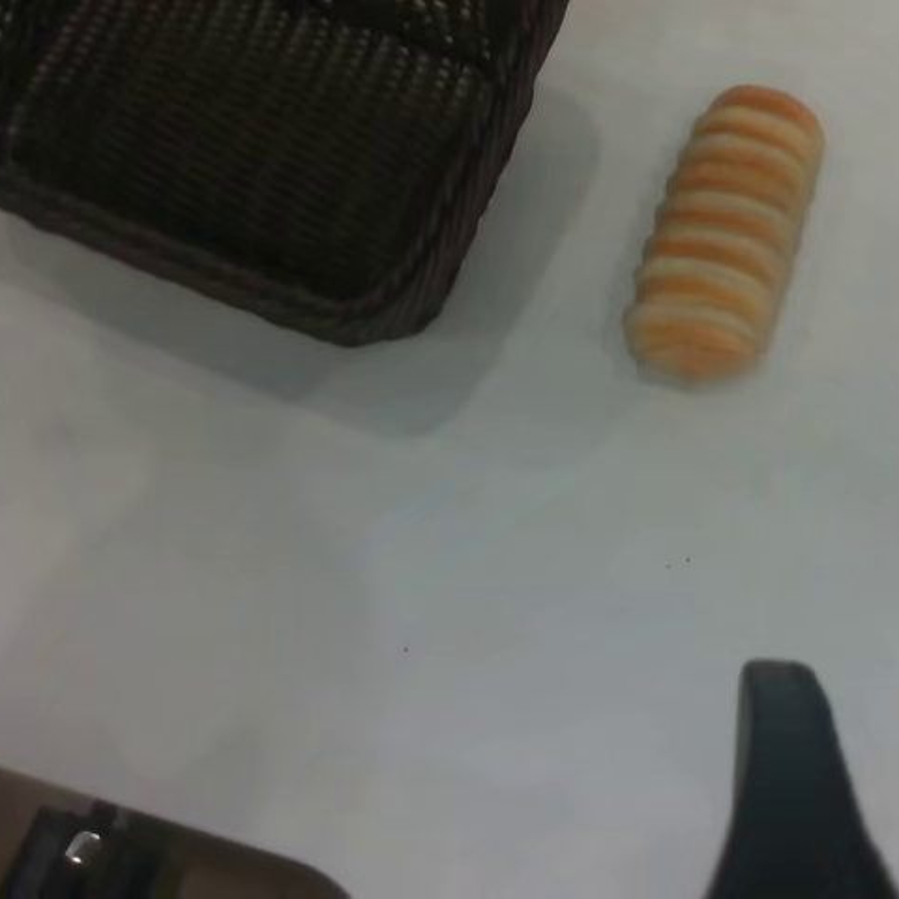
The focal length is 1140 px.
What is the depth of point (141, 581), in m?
0.47
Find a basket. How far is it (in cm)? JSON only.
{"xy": [294, 160], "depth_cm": 51.7}
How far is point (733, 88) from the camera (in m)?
0.51
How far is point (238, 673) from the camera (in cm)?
45.8
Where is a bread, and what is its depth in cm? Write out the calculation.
Location: (714, 272)
Endpoints: (682, 377), (771, 89)
Size in pixels = √((771 - 682)² + (377 - 89)²) = 301 px
Actual size ≈ 13.4 cm
Distance = focal length · actual size / size in pixels = 1140 · 13.4 / 301 = 50.8 cm
